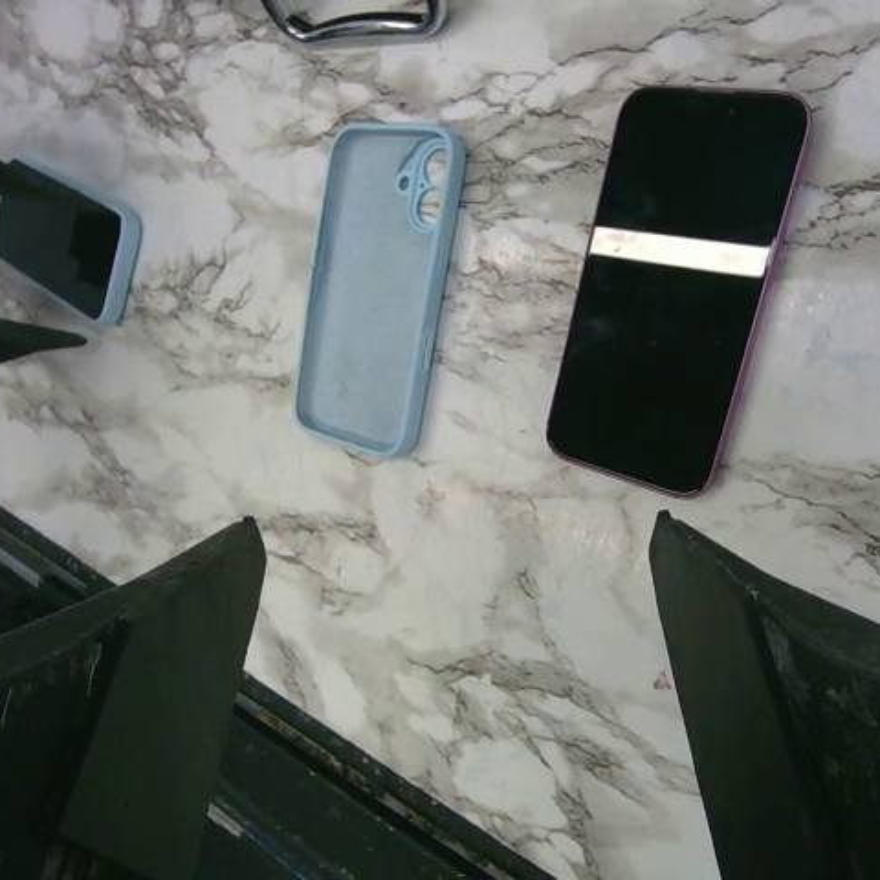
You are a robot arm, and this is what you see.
Q: Fingertip proximity: the phone located at <706, 160> or the blue case located at <380, 255>?
A: phone
